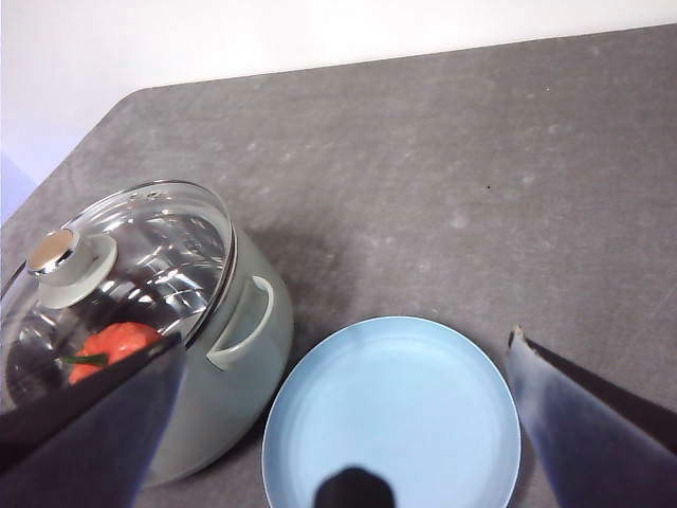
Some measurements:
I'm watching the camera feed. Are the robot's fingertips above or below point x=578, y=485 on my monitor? Above.
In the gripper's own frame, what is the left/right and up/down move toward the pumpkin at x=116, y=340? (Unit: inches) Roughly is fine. 8 inches left / 6 inches down.
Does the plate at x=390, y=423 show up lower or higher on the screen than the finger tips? Lower.
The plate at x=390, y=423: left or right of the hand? Right.
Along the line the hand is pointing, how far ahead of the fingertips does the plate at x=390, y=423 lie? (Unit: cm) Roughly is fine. 20 centimeters.
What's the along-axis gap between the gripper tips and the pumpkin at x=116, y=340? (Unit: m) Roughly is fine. 0.23 meters.
